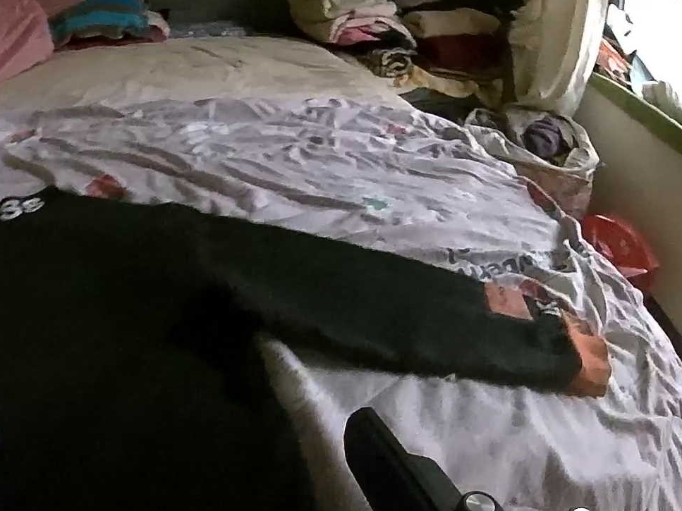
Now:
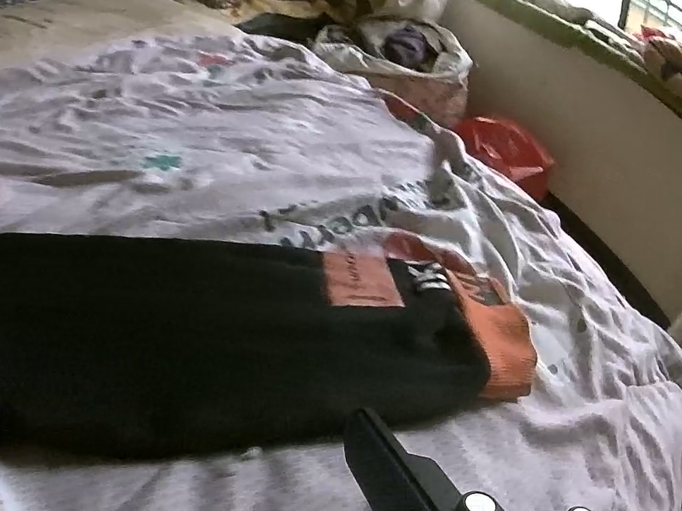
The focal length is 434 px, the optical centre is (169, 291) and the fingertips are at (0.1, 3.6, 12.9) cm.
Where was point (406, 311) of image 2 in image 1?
[534, 323]
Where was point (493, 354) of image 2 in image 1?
[584, 359]
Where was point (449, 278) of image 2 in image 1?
[561, 311]
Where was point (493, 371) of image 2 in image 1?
[583, 368]
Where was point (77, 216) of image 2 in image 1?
[324, 226]
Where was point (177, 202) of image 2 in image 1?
[391, 232]
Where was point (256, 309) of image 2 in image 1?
[449, 303]
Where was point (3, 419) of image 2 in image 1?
[307, 331]
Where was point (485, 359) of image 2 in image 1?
[579, 360]
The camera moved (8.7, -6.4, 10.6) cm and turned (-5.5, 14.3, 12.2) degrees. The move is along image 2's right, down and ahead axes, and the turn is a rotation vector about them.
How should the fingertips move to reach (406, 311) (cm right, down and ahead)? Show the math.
Same point in image 1: (534, 323)
Lens distortion: too large to triangulate
Depth by eye ≈ 19.9 cm
Right of the camera ≈ 12.2 cm
Down from the camera ≈ 1.0 cm
Offset = (right, down, depth) - fingertips = (12.2, 1.0, 19.9) - (0.1, 3.6, 12.9) = (12.1, -2.6, 7.0) cm
Between the fingers? no
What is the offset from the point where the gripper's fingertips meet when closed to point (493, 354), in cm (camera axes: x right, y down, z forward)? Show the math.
Same point in image 1: (584, 359)
Lens distortion: too large to triangulate
Depth by eye ≈ 16.8 cm
Right of the camera ≈ 15.9 cm
Down from the camera ≈ 3.1 cm
Offset = (right, down, depth) - fingertips = (15.9, 3.1, 16.8) - (0.1, 3.6, 12.9) = (15.8, -0.5, 3.9) cm
Between the fingers? no
